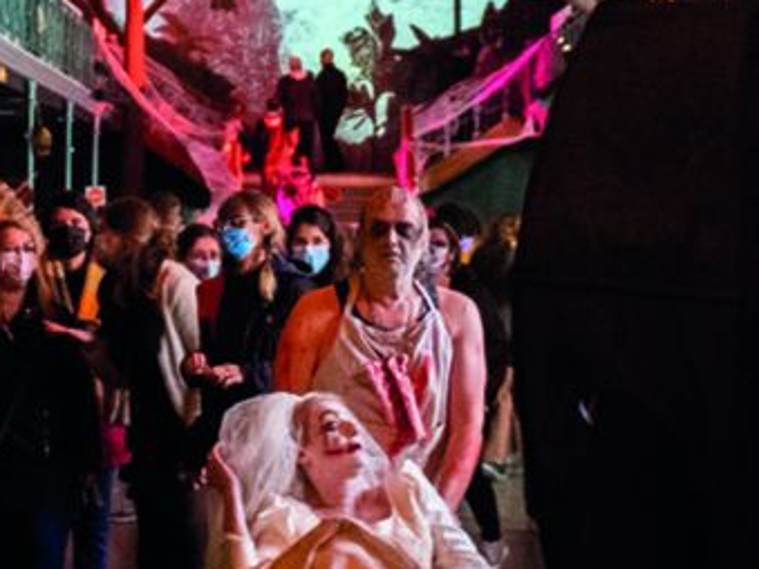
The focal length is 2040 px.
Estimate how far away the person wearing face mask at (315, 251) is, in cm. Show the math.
Edges: (315, 204), (315, 287)
Physical span ≈ 31.9 cm
Apparent span = 287 - 204 = 83 px
Distance = focal length * physical span / apparent span = 2040 * 31.9 / 83 = 784.0 cm
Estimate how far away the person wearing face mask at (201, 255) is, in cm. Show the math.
Edges: (198, 223), (198, 281)
Physical span ≈ 21.5 cm
Apparent span = 281 - 223 = 58 px
Distance = focal length * physical span / apparent span = 2040 * 21.5 / 58 = 756.2 cm
